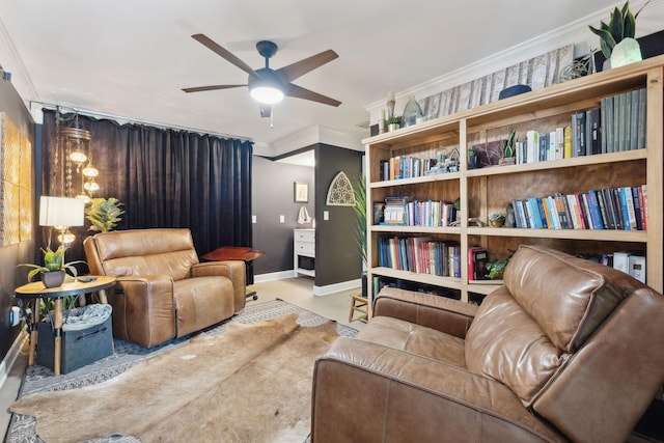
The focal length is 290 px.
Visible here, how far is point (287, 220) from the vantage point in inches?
208

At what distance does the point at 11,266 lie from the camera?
2223 mm

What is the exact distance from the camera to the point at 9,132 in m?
2.02

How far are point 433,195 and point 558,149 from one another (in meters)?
0.97

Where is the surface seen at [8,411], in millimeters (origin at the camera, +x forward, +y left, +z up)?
(1607, 1767, -1038)

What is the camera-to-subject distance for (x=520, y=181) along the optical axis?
2.07 m

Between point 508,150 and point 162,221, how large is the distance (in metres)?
3.89

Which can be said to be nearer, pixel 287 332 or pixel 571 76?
pixel 571 76

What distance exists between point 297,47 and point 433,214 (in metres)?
1.64

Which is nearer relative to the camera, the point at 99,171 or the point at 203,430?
the point at 203,430

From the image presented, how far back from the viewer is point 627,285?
31.2 inches

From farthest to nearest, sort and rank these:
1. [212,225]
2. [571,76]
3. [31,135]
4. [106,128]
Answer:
1. [212,225]
2. [106,128]
3. [31,135]
4. [571,76]

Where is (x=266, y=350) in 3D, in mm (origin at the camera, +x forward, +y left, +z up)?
(2352, 527, -1029)

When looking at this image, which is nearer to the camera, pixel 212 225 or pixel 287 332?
pixel 287 332

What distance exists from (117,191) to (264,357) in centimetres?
282

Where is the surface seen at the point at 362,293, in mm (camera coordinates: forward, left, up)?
(3137, -327, -764)

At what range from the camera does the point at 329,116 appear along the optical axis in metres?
3.64

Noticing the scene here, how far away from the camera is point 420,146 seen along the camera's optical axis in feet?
8.77

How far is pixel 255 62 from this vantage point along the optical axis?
2404mm

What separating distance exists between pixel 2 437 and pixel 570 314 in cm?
247

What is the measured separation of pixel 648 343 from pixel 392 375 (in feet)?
2.14

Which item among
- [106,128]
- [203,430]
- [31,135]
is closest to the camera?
[203,430]

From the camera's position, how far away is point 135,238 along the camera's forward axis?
117 inches
